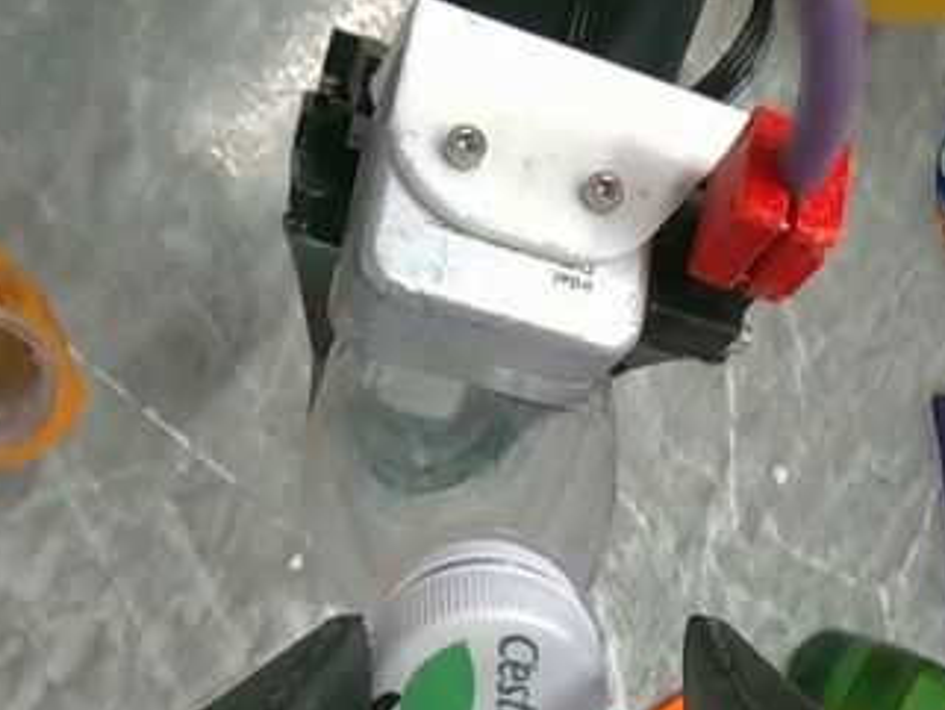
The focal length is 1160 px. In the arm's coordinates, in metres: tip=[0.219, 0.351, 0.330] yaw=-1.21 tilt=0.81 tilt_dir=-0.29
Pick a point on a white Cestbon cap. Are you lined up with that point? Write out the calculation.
White Cestbon cap: at (487, 640)
Spot straight below the gripper: (518, 641)
Gap right in the image ≈ -0.004 m
Gap up in the image ≈ 0.000 m
Image right, in the arm's axes = (cos(yaw), sin(yaw)) = (cos(-1.21), sin(-1.21)) = (0.353, -0.936)
Image up, in the arm's axes = (-sin(yaw), cos(yaw)) = (0.936, 0.353)
Move = gap right × image right + gap up × image up = -0.004 × (0.353, -0.936) + 0.000 × (0.936, 0.353) = (-0.001, 0.004) m
New position = tip + move = (0.219, 0.351) + (-0.001, 0.004) = (0.218, 0.355) m
Distance to move = √((-0.001)² + 0.004²) = 0.004 m
Lined up (within 0.02 m)? 0.004 < 0.02, so yes
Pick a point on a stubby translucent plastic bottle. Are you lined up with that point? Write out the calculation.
Stubby translucent plastic bottle: at (460, 499)
Spot straight below the gripper: (518, 641)
Gap right in the image ≈ 0.012 m, ignoring height (the point only appears left of the landing spot because of the viewpoint)
Gap up in the image ≈ 0.008 m
Image right, in the arm's axes = (cos(yaw), sin(yaw)) = (cos(-1.21), sin(-1.21)) = (0.353, -0.936)
Image up, in the arm's axes = (-sin(yaw), cos(yaw)) = (0.936, 0.353)
Move = gap right × image right + gap up × image up = 0.012 × (0.353, -0.936) + 0.008 × (0.936, 0.353) = (0.012, -0.008) m
New position = tip + move = (0.219, 0.351) + (0.012, -0.008) = (0.231, 0.343) m
Distance to move = √(0.012² + (-0.008)²) = 0.014 m
Lined up (within 0.02 m)? 0.014 < 0.02, so yes
